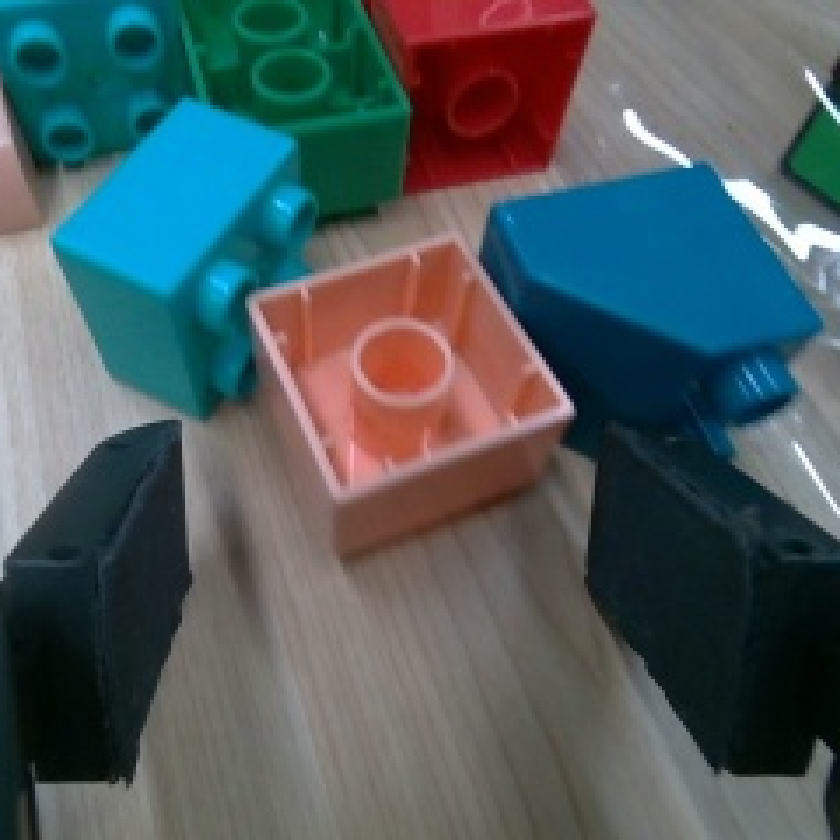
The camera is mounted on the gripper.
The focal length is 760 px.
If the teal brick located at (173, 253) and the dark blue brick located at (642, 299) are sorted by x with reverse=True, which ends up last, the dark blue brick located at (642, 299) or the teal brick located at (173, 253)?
the teal brick
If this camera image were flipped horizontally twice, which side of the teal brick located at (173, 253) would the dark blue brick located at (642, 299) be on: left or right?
right
